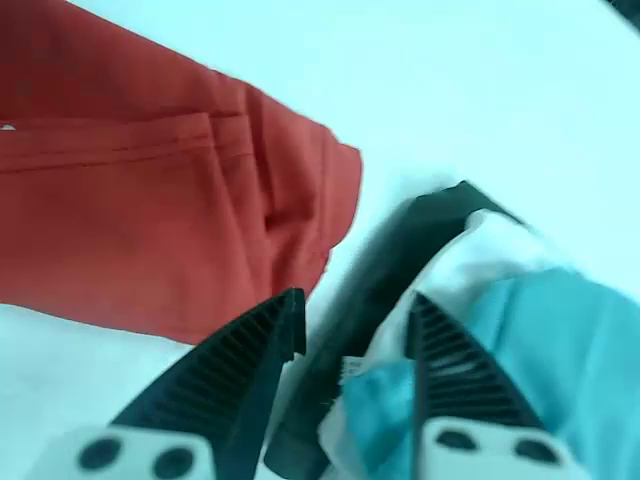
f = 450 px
Input: How far away from the viewer does the teal shirt at column 549, row 369 sit (centimeters)? A rough figure will do.
Output: 17 centimeters
Input: So how far away from us is the red shirt at column 140, row 229 in this picture (centimeters)? A rough figure will do.
Output: 18 centimeters
Input: Measure the teal shirt at column 549, row 369 to the surface at column 623, row 438, straight line. Report lengths in centimeters. A rough figure will do.
Output: 5 centimeters
Input: Estimate the camera's range to the surface at column 322, row 266. Report lengths in centimeters. A rough figure will do.
Output: 21 centimeters
Input: The surface at column 407, row 462 further away than the surface at column 623, row 438? Reply YES or NO.
Output: NO
Input: closer one? the surface at column 545, row 410 / the surface at column 400, row 65
Output: The surface at column 545, row 410
